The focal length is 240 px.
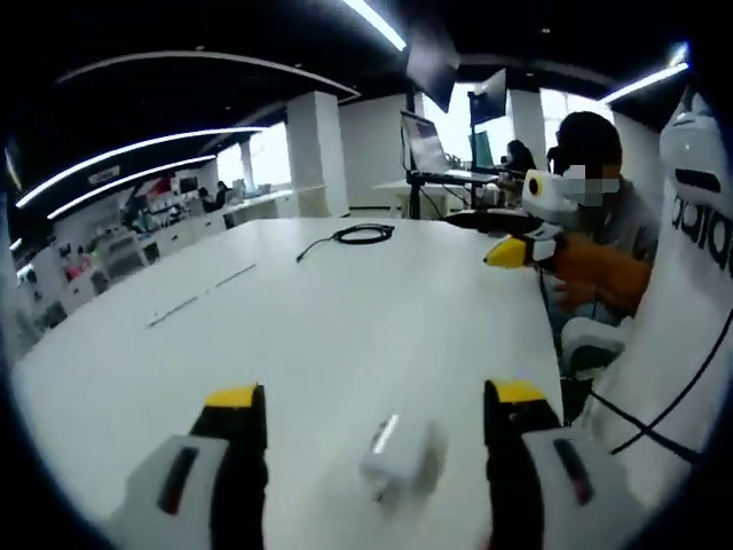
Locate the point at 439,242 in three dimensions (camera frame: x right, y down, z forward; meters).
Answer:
(0.158, -0.073, 0.538)

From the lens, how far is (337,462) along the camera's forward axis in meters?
0.13

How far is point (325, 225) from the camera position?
801mm

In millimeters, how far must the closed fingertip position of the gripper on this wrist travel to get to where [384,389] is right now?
88

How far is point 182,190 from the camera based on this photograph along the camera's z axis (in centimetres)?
367.5

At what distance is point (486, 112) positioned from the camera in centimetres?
115.5

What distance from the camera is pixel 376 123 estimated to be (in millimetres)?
4571

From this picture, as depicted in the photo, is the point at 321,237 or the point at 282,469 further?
the point at 321,237

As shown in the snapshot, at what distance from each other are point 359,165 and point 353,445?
5644 mm

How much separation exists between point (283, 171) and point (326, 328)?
5.71 metres

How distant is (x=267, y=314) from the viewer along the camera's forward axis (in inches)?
12.63

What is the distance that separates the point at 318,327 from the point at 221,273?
13.99 inches

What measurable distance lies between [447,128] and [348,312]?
15.627ft

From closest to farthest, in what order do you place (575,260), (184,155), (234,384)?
(234,384) < (575,260) < (184,155)

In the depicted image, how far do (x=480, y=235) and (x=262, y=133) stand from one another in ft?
20.63

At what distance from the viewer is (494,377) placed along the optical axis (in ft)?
0.61

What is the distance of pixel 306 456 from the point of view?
0.443ft

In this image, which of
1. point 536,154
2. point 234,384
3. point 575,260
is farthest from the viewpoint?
point 536,154

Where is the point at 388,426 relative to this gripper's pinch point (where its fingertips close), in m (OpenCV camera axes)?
(0.014, 0.043, 0.001)

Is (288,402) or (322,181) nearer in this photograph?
(288,402)

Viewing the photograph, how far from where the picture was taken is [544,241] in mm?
208

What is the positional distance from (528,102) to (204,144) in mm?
7504

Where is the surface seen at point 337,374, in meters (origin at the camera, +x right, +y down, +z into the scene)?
(-0.032, 0.096, 0.216)

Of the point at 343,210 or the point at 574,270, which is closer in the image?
the point at 574,270

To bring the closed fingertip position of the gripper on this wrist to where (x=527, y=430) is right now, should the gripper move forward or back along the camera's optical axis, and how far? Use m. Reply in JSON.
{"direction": "back", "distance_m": 0.066}

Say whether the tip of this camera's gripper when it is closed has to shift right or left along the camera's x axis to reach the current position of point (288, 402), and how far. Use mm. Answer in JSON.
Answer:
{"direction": "left", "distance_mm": 71}

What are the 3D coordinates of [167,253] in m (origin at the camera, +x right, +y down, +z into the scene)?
(-1.840, -0.182, 1.601)
